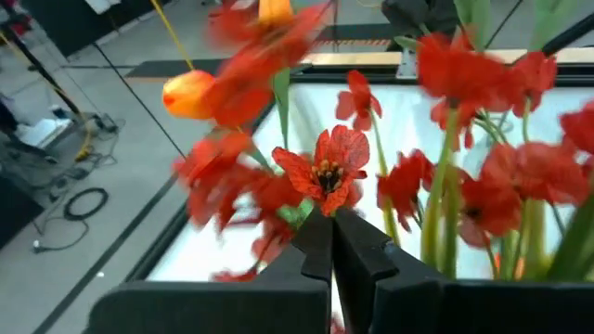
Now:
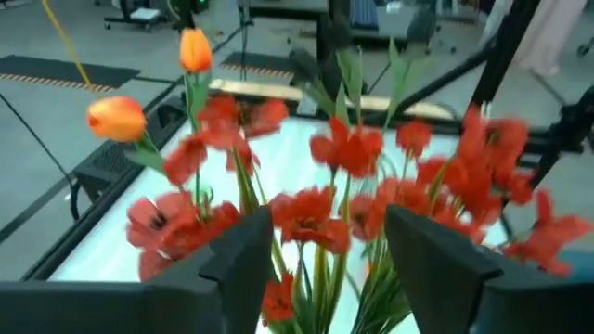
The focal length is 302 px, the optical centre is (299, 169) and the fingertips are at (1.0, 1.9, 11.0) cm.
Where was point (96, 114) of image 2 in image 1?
[169, 92]
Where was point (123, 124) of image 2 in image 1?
[197, 100]
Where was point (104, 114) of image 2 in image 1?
[177, 91]
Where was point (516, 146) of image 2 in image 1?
out of view
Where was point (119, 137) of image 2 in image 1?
[194, 115]
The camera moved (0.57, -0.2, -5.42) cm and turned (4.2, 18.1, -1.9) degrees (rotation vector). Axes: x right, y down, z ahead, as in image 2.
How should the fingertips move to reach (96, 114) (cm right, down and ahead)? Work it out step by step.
Match in image 1: (169, 92)
Lens distortion: small
With the camera's turn undone = (169, 92) rotated by (-4.2, -18.1, 1.9) degrees = (40, 94)
Disparity in x = 40 − 96 = -56 px
Pixels from centre = 40 − 299 = -259 px
Depth = (focal length × move right − pixels from centre × move ahead) / disparity = (302 × 0.57 − (-259) × (-5.42)) / (-56) = (172.14 − 1403.78) / (-56) = -1231.64 / (-56) = 22.0 cm
Right of the camera ≈ -15.0 cm
Down from the camera ≈ -4.1 cm
Offset = (right, down, depth) − fingertips = (-15.0, -4.1, 22.0) − (1.0, 1.9, 11.0) = (-16.0, -6.0, 11.0) cm
If I closed now, would that point be between the fingertips? no
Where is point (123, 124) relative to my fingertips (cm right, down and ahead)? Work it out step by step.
Match in image 1: (197, 100)
Lens distortion: small
With the camera's turn undone = (197, 100) rotated by (-4.2, -18.1, 1.9) degrees = (79, 107)
Disparity in x = 79 − 123 = -44 px
Pixels from centre = 79 − 299 = -220 px
Depth = (focal length × move right − pixels from centre × move ahead) / disparity = (302 × 0.57 − (-220) × (-5.42)) / (-44) = (172.14 − 1192.4) / (-44) = -1020.26 / (-44) = 23.2 cm
Right of the camera = (x − centre x) × depth / focal length = (123 − 299) × 23.2 / 302 = -13.5 cm
Down from the camera = (y − centre y) × depth / focal length = (124 − 169) × 23.2 / 302 = -3.5 cm
Offset = (right, down, depth) − fingertips = (-13.5, -3.5, 23.2) − (1.0, 1.9, 11.0) = (-14.5, -5.4, 12.2) cm
If I closed now, would that point be between the fingertips? no
